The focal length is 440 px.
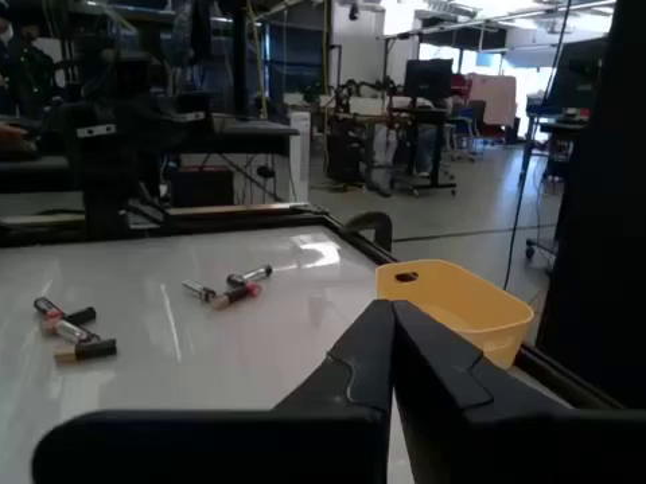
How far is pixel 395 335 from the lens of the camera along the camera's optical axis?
84mm

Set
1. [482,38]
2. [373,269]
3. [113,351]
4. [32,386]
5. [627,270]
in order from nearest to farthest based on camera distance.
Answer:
[32,386] < [113,351] < [373,269] < [627,270] < [482,38]

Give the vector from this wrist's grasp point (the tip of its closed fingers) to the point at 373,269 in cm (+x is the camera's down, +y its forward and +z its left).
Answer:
(2.1, 52.3, -5.7)

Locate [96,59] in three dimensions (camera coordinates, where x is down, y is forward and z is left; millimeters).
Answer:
(-232, 570, 288)

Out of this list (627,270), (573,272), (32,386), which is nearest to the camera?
(32,386)

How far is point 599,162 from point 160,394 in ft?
4.722

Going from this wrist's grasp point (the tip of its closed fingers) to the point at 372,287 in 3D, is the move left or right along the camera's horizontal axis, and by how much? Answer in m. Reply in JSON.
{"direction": "right", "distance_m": 0.049}

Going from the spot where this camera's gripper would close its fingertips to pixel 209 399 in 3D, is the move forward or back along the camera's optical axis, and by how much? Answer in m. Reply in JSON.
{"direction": "forward", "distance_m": 0.248}

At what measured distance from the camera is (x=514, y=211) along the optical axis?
424.8 centimetres

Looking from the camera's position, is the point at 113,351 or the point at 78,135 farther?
the point at 78,135

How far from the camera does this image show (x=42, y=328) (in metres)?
0.433

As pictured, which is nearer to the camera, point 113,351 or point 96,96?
point 113,351

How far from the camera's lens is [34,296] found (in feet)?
1.677

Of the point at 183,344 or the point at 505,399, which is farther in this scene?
the point at 183,344

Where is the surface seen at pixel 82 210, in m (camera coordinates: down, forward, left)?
(-0.058, 0.827, 0.441)

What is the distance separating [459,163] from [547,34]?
1965 millimetres

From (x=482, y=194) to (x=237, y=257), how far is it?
472.4 centimetres

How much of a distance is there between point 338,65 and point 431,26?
1259mm

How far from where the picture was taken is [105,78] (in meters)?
0.547

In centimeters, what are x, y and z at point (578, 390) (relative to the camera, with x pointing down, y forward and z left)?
(12.6, 35.6, -21.6)

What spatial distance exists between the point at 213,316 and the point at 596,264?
1361 mm

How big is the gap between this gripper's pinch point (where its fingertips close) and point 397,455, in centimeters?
24.1

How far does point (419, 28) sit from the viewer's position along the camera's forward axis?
5.174 m

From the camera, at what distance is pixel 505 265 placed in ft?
9.404

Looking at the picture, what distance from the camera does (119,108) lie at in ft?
1.755

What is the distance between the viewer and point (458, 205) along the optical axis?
173.83 inches

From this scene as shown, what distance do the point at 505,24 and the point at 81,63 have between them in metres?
6.103
